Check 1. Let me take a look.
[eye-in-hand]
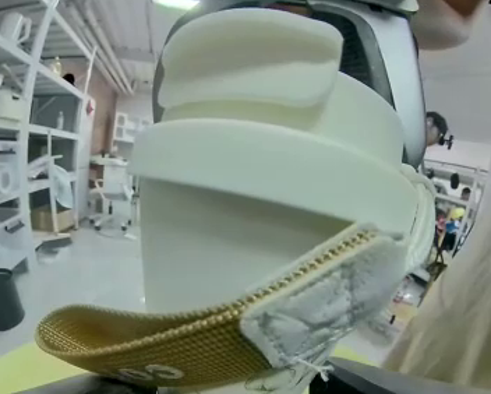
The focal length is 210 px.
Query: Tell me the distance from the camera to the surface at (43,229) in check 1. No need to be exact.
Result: 1.3 m
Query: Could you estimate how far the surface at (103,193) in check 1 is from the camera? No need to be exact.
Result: 2.1 m
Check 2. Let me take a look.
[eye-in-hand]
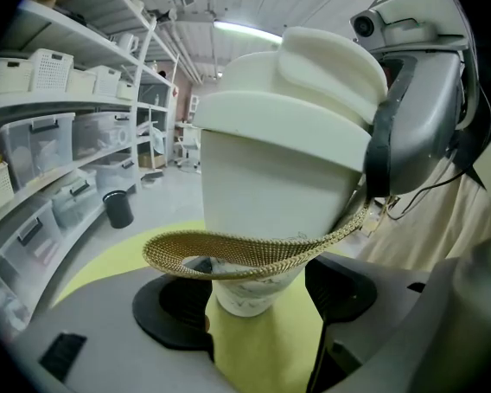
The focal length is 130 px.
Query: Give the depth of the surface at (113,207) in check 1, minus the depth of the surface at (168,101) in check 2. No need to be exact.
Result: 0.7 m
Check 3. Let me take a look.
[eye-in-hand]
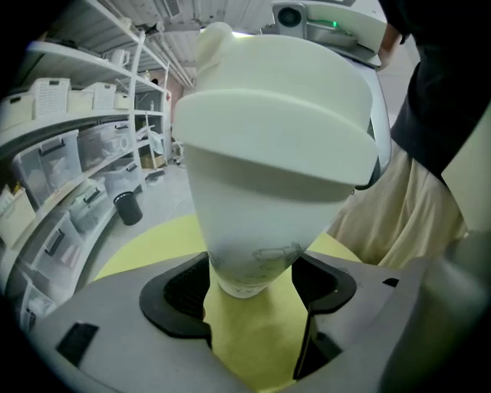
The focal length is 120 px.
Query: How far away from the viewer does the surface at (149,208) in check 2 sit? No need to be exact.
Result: 1.2 m
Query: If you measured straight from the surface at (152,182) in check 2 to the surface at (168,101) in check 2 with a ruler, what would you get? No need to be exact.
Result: 1.3 m
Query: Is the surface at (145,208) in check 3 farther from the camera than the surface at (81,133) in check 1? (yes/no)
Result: no
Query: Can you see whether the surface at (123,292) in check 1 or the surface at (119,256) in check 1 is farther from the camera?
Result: the surface at (119,256) in check 1
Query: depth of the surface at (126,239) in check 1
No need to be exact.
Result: 2.1 m
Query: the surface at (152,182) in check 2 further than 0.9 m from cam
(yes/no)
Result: yes
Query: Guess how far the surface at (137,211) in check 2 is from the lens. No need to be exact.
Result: 1.1 m
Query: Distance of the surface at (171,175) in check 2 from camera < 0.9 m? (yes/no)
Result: no
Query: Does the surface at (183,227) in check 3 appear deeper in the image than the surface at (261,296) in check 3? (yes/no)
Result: yes
